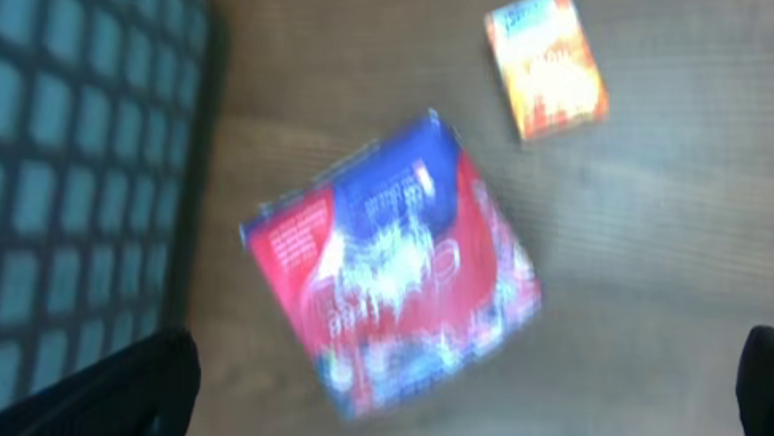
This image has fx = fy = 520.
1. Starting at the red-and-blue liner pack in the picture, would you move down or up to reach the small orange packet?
Up
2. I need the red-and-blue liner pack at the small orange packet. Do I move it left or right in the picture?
Right
